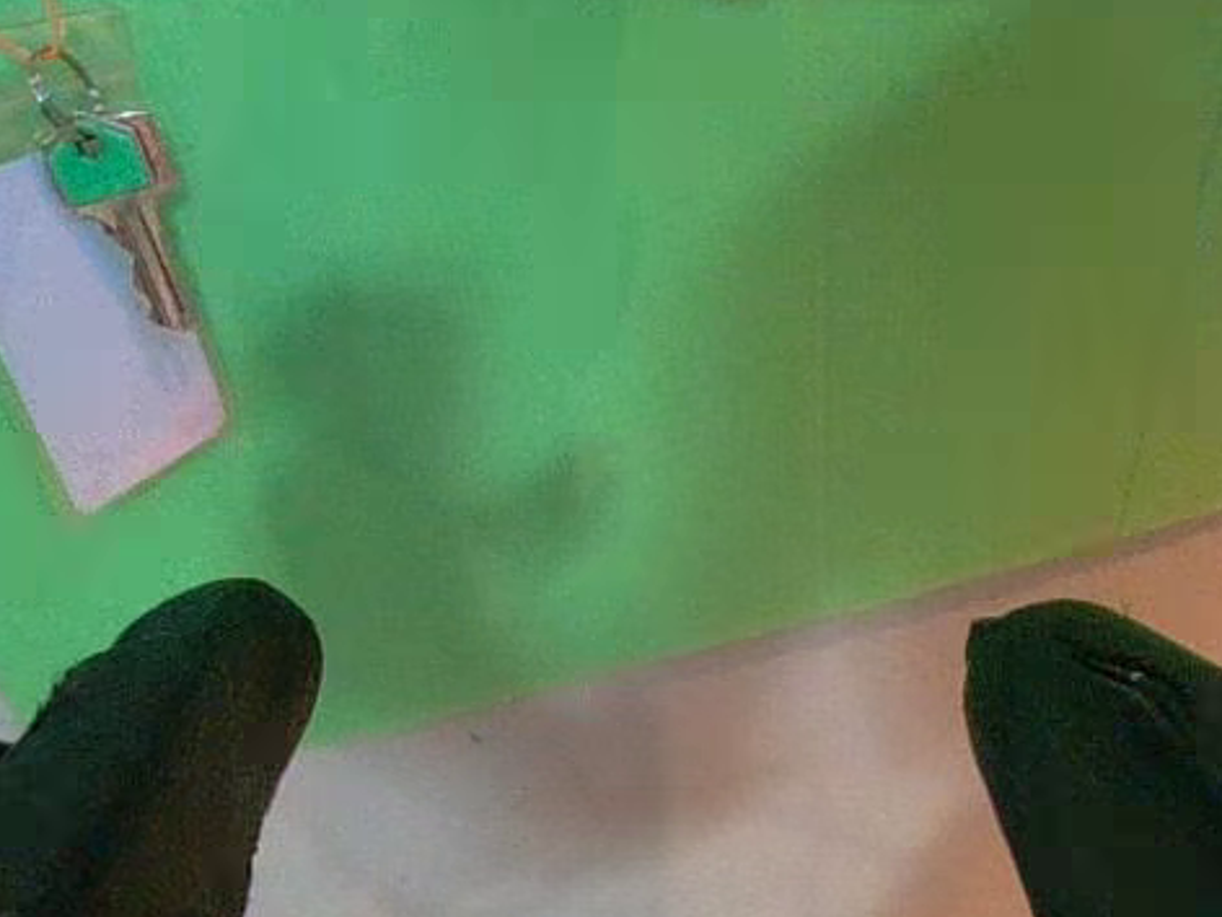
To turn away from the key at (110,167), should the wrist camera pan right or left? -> right
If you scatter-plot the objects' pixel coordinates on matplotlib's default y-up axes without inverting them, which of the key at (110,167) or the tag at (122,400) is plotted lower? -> the key
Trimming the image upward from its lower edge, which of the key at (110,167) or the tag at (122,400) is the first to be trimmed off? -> the tag
